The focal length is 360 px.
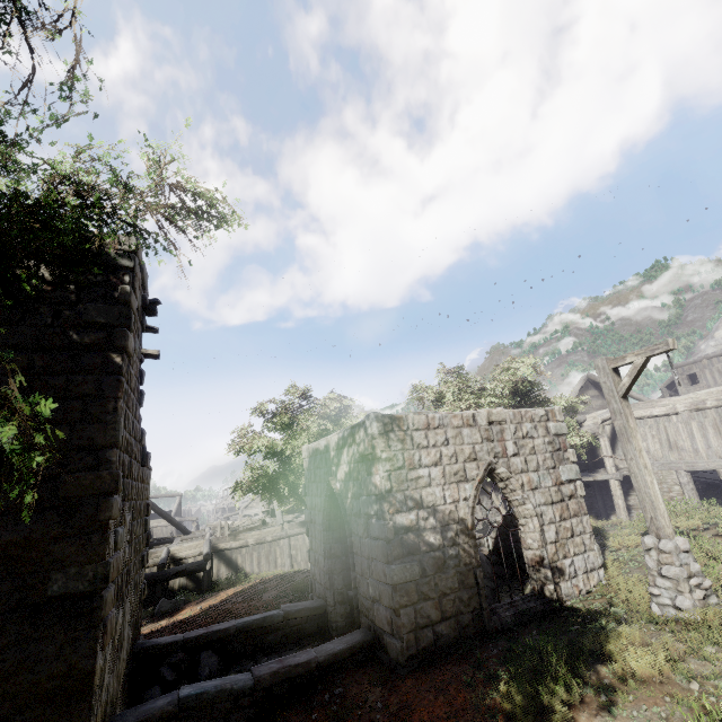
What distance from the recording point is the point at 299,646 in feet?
30.8

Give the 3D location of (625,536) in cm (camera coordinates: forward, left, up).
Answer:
(1118, -819, -543)

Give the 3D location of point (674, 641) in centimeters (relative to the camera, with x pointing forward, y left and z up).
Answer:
(514, -446, -400)

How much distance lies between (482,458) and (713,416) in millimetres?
13987

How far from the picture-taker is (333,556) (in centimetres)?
1024

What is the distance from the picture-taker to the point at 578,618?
24.2ft

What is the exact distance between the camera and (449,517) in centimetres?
790

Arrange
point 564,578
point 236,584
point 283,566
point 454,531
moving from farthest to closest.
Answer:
point 283,566, point 236,584, point 564,578, point 454,531

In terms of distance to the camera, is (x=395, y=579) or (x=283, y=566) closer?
(x=395, y=579)

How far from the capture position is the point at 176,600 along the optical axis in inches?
635

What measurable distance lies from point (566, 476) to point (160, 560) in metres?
21.1

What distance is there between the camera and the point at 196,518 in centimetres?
4328

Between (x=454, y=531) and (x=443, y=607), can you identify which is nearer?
(x=443, y=607)

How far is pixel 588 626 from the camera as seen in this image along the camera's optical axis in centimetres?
674

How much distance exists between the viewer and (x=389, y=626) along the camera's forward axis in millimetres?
6961

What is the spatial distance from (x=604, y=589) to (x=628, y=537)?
3857 millimetres

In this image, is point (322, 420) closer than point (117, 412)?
No

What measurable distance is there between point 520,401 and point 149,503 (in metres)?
15.6

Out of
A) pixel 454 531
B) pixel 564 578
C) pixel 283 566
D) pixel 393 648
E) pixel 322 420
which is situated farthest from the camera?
pixel 283 566

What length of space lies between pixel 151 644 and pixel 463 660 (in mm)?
7303

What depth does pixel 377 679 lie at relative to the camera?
6.54 m

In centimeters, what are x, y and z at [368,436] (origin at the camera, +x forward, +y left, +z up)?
(814, -17, -169)

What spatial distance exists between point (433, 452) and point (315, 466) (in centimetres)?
478
